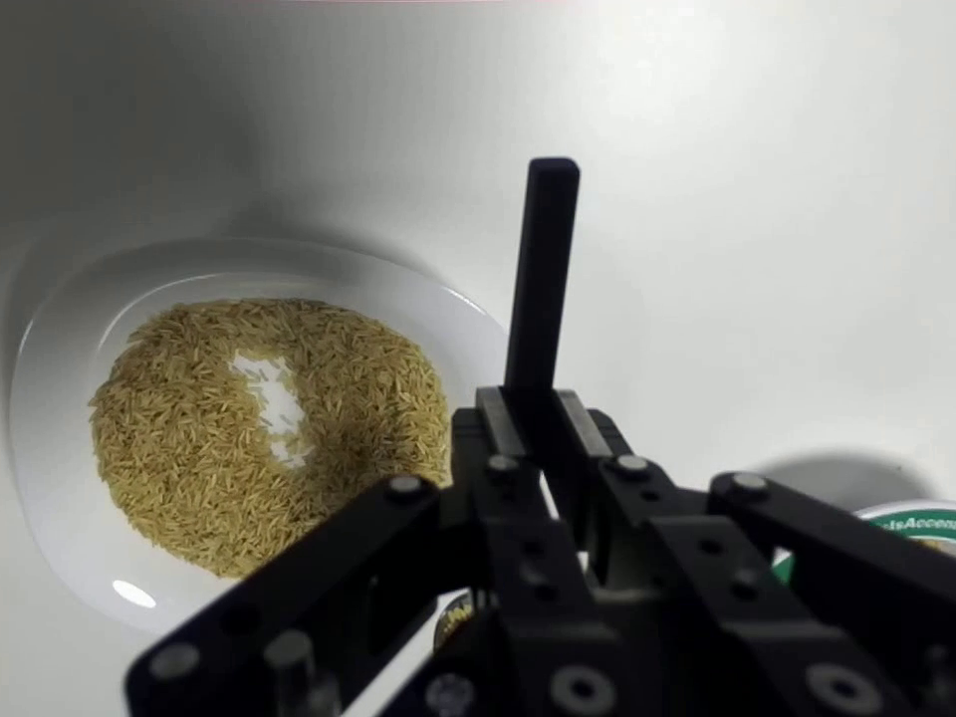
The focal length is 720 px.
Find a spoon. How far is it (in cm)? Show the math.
Location: (546, 270)
Opposite edges: (527, 396), (556, 157)
Apparent size = √((556 − 527)² + (396 − 157)²) = 241 px
True size ≈ 5.3 cm
Depth = focal length × true size ÷ apparent size = 720 × 5.3 ÷ 241 = 15.8 cm
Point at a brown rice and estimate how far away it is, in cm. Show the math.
Location: (189, 457)
Opposite edges: (107, 487), (419, 345)
Apparent size = √((419 − 107)² + (487 − 345)²) = 343 px
True size ≈ 15.6 cm
Depth = focal length × true size ÷ apparent size = 720 × 15.6 ÷ 343 = 32.7 cm
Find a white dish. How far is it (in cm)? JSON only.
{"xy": [59, 479], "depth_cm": 31.8}
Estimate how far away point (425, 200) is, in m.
0.295
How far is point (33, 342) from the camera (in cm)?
28.6
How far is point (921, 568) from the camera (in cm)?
10.3
